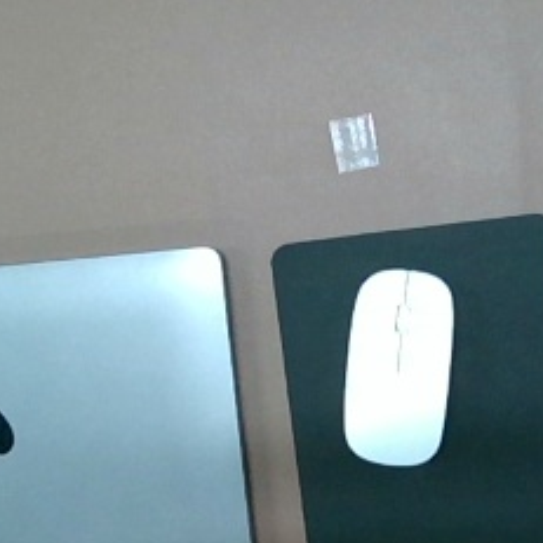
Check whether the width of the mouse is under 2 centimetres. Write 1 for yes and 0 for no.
0
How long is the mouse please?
Approx. 11.0 centimetres
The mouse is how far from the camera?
Approx. 51.0 centimetres
